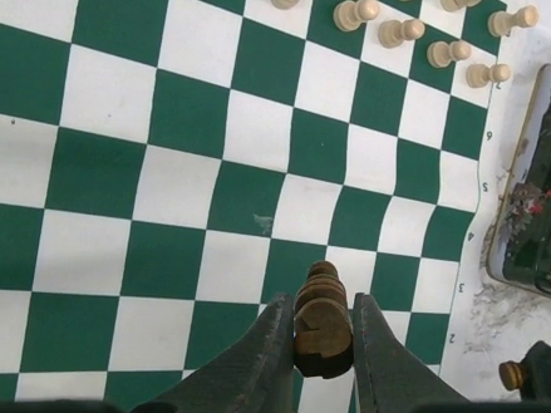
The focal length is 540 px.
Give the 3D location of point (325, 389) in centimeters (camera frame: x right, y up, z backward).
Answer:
(3.1, -11.2, -32.6)

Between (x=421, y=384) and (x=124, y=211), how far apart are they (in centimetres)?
20.9

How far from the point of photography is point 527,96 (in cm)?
38.5

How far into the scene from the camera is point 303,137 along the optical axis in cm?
30.5

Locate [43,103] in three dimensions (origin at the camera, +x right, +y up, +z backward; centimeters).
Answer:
(-9.7, 4.3, -24.9)

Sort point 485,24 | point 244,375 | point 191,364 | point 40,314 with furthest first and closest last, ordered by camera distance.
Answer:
point 485,24 > point 191,364 > point 40,314 > point 244,375

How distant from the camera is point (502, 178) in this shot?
38.1 cm

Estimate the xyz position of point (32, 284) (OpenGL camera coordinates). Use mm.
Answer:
(-106, -35, -253)

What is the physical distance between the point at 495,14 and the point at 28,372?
0.34 metres

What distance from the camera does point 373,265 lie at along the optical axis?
0.33 meters

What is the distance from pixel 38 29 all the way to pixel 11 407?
242 millimetres

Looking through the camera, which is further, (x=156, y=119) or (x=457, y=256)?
(x=457, y=256)

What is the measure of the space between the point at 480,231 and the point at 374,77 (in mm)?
137

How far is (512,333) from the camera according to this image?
40.1 centimetres

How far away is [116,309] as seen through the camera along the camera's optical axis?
0.27 meters

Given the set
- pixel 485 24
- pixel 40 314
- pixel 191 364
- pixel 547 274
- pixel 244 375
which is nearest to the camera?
pixel 244 375

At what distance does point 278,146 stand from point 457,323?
0.614ft

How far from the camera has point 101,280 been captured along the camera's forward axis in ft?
0.87

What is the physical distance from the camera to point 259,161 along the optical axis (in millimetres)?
295

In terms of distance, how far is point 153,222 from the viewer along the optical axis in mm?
273

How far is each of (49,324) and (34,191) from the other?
6.0 centimetres

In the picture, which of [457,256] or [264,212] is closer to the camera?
[264,212]

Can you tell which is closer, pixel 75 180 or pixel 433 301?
pixel 75 180
